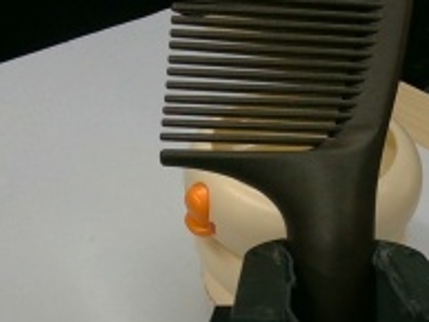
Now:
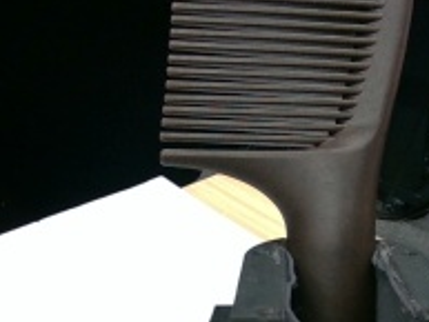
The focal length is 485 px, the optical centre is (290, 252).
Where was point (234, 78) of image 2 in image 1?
moved
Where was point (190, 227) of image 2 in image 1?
hidden
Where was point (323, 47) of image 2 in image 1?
moved
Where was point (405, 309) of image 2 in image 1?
on the gripper
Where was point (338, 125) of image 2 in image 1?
moved
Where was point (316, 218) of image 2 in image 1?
moved
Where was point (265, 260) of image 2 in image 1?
on the gripper
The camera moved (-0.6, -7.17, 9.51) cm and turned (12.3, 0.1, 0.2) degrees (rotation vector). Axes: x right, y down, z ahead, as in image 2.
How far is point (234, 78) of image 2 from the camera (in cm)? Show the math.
In image 1: it moved, so can't triangulate
Depth by eye ≈ 9.3 cm
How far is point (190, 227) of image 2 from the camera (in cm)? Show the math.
In image 1: hidden, so can't triangulate
Depth by eye ≈ 40.2 cm
